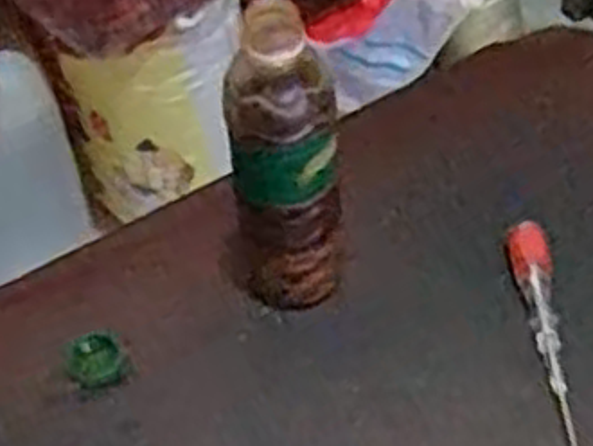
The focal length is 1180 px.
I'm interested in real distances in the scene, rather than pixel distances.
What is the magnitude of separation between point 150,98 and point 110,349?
701 millimetres

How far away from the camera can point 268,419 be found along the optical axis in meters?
0.679

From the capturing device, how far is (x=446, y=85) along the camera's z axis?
0.824m

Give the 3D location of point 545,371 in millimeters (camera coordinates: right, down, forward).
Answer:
(145, 86, 690)

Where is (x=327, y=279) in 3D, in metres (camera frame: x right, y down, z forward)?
(0.019, 0.034, 0.717)

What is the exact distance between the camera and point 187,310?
71.8cm

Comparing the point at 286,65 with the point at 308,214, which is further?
the point at 308,214

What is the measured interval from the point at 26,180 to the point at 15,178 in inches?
0.49

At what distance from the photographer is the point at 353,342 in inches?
27.82

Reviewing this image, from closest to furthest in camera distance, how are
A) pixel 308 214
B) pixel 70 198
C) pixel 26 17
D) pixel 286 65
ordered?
pixel 286 65, pixel 308 214, pixel 26 17, pixel 70 198

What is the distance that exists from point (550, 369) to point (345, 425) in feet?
0.410

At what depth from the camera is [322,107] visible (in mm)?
602

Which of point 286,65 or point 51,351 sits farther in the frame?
point 51,351

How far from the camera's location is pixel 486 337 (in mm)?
701

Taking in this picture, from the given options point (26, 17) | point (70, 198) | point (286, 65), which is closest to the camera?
point (286, 65)

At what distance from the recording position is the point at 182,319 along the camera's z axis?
71.4 centimetres

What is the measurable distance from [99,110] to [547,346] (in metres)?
0.780

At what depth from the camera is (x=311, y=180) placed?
2.088ft

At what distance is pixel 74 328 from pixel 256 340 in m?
0.108

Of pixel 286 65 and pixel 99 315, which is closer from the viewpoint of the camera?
pixel 286 65

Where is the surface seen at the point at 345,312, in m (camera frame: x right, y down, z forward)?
(0.030, 0.054, 0.722)

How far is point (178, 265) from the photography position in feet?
2.405

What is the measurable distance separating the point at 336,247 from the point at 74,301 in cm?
16.2
